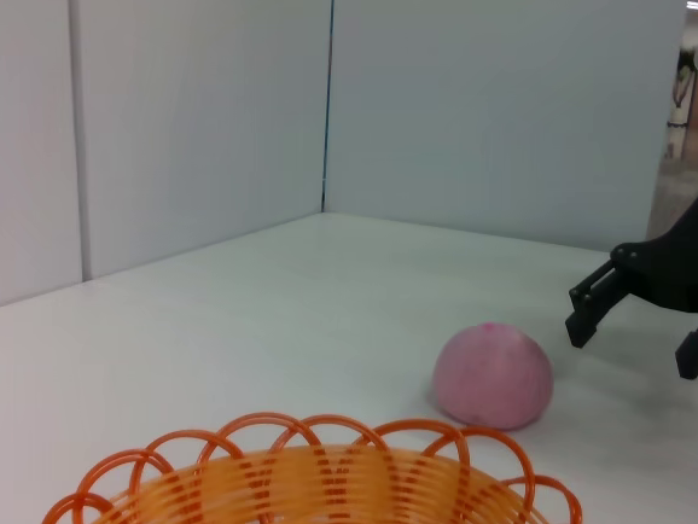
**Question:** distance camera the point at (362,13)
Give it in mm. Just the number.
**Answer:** 788

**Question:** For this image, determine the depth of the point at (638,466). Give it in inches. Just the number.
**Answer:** 13.6

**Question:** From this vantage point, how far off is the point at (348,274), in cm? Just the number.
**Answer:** 62.2

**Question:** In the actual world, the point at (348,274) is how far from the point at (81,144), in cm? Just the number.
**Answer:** 23.1

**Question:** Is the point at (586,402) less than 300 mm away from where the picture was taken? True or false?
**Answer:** False.

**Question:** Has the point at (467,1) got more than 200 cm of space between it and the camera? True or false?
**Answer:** False.

